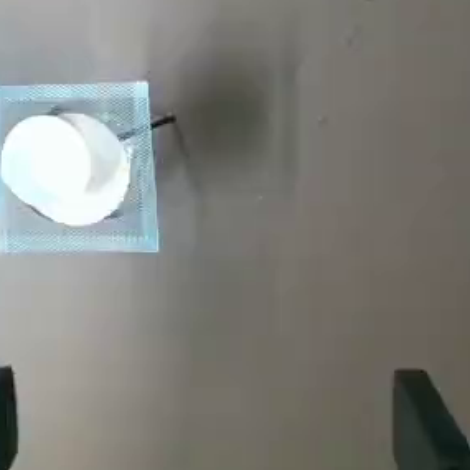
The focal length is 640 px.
Query: Width of the crucible greater than 7 cm? Return a boolean.
Result: true
Query: What distance is the crucible from the camera at in centimetres? No need to be exact.
Result: 45 cm
